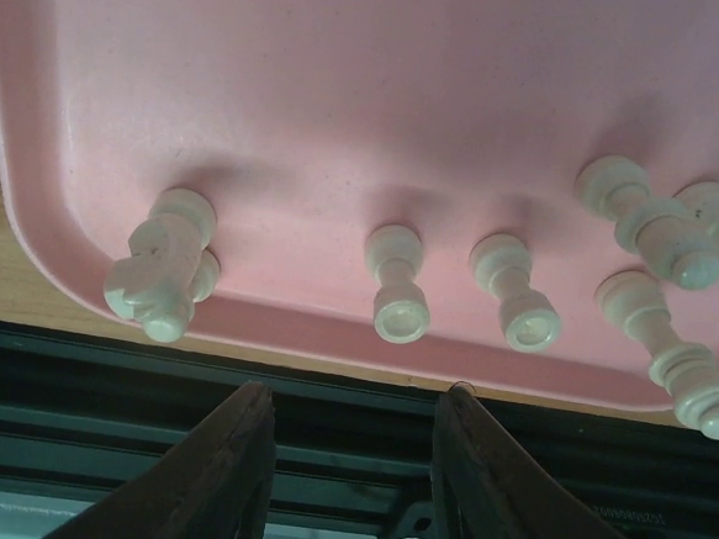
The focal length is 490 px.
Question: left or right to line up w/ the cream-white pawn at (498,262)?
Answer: right

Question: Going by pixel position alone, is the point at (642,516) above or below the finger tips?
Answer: below

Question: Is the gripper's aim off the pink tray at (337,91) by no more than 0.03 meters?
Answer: no

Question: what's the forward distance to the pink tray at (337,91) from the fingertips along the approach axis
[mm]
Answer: about 46 millimeters

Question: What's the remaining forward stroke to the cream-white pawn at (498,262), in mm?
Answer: about 44 millimeters

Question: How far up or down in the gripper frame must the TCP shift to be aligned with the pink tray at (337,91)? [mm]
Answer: 54 millimeters up

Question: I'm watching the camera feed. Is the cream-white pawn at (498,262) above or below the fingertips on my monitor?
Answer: above

